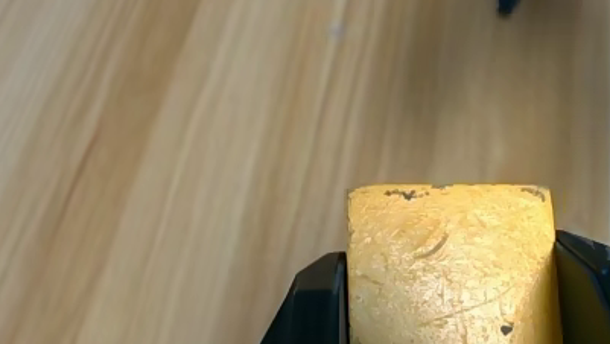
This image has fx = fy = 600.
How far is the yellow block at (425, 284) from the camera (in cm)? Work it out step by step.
Physical span ~ 3.8 cm
Edge pixels: (349, 287), (556, 281)
Span in the image = sqrt((556 - 349)**2 + (287 - 281)**2) = 207 px
Depth = focal length * physical span / span in the image = 600 * 3.8 / 207 = 11.0 cm
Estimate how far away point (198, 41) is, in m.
0.315
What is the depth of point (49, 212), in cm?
27.9
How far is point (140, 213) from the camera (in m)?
0.276
